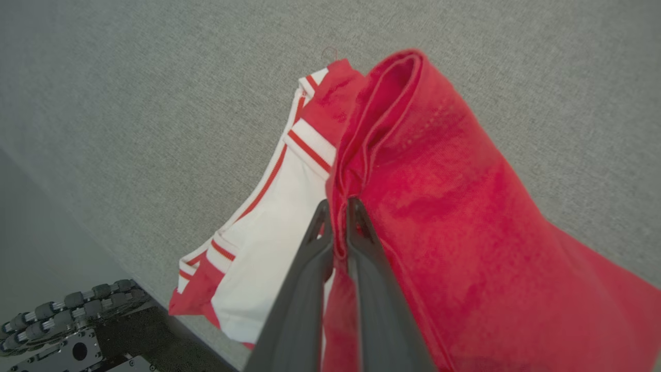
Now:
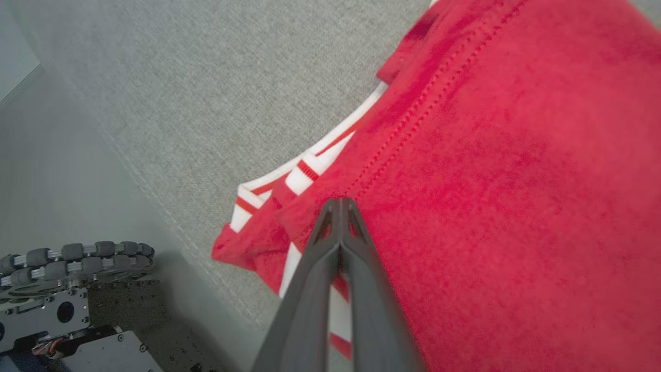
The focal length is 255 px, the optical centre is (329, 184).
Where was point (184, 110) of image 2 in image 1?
[132, 204]
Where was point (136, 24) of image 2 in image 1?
[80, 135]
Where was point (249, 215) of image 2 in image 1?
[187, 281]
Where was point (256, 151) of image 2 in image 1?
[188, 231]
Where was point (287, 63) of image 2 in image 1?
[198, 162]
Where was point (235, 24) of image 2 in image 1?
[155, 132]
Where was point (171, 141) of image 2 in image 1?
[128, 228]
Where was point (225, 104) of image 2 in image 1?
[160, 198]
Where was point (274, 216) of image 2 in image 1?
[205, 280]
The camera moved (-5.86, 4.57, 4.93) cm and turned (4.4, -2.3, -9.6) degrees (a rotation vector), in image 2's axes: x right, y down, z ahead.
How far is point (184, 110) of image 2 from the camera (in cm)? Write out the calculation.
In image 1: (132, 204)
Lens distortion: small
Corrected for the turn = (132, 204) rotated by (-4.4, 2.3, 9.6) degrees = (145, 191)
Parallax in y = 191 − 110 = 81 px
Pixels from centre = 191 − 184 = 7 px
Depth = (focal length × move down − pixels from centre × move ahead) ÷ parallax = (255 × 4.57 − 7 × 4.93) ÷ 81 = (1165.35 − 34.51) ÷ 81 = 1130.84 ÷ 81 = 14.0 cm
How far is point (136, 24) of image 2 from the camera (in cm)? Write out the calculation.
In image 1: (80, 135)
Lens distortion: too large to triangulate
Depth by eye ≈ 15.2 cm
